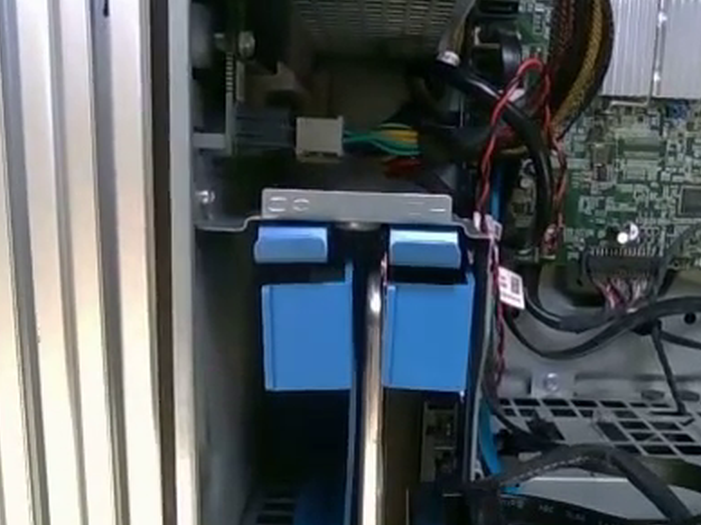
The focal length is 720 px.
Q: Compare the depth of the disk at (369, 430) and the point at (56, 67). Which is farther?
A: point at (56, 67)
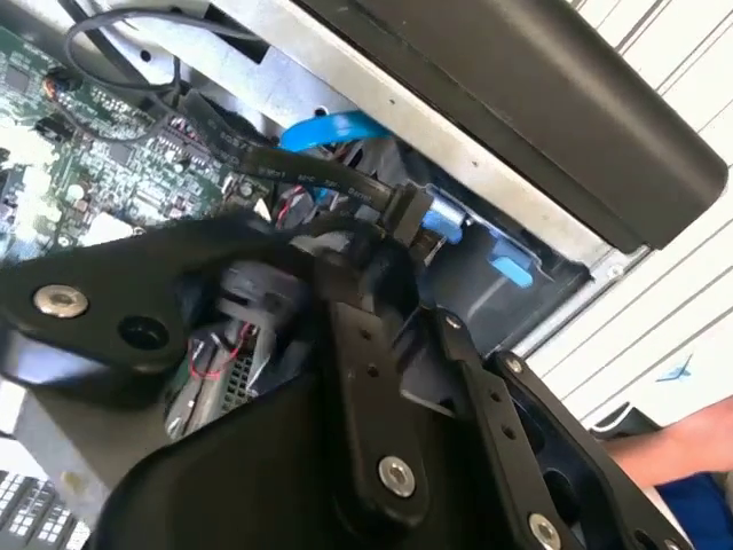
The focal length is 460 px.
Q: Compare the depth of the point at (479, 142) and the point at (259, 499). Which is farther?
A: point at (479, 142)
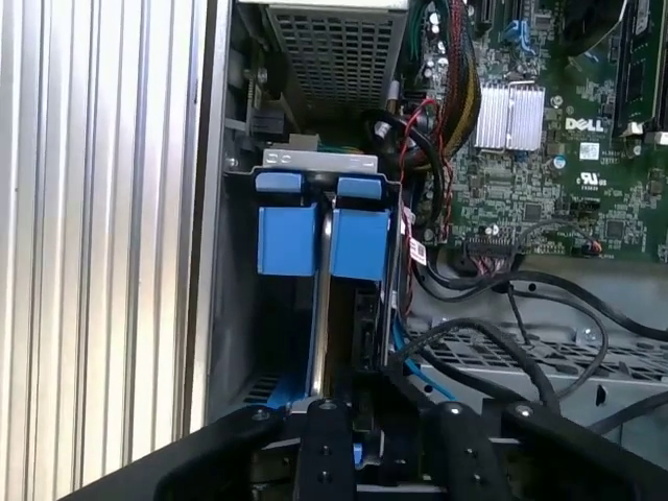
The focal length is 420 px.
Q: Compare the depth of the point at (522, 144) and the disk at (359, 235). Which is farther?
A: point at (522, 144)
